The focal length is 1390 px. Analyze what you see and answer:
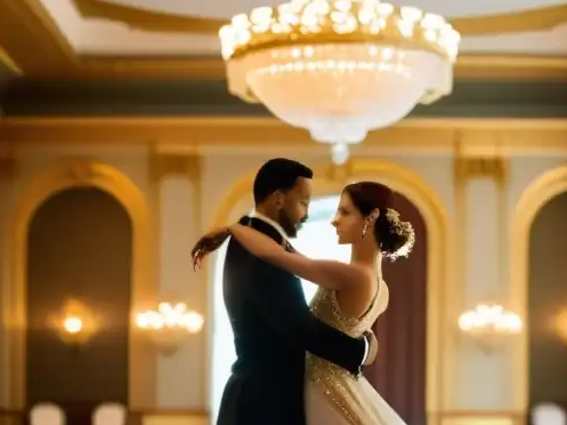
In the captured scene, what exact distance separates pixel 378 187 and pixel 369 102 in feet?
21.7

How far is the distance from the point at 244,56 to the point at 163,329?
6.37 metres

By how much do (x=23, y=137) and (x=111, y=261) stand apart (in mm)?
1831

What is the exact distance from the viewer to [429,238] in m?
16.9

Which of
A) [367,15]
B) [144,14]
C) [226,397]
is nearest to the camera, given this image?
[226,397]

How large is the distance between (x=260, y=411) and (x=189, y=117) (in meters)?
13.0

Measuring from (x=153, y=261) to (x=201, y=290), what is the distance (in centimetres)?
69

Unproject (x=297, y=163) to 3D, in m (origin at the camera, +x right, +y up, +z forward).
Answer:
(0.04, 0.15, 4.34)

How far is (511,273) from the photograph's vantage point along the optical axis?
16.7 m

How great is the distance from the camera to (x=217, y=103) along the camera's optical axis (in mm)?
16933

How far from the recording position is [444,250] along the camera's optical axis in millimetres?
16750

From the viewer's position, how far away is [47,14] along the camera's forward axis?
1391cm

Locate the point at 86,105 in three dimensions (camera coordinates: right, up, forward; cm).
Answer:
(-238, 129, 1702)

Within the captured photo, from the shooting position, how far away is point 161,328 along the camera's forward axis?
16527 millimetres

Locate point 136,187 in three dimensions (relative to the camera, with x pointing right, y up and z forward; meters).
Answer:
(-1.79, 0.30, 17.06)

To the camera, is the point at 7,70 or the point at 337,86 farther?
the point at 7,70

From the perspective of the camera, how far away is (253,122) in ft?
55.2

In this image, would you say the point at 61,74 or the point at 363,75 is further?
the point at 61,74

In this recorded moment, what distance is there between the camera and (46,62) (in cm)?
1581

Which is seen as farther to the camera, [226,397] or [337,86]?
[337,86]

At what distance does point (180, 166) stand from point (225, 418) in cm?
1292

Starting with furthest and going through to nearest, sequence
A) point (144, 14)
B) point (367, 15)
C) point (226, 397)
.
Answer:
point (144, 14) > point (367, 15) > point (226, 397)

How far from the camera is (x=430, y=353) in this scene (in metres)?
16.6
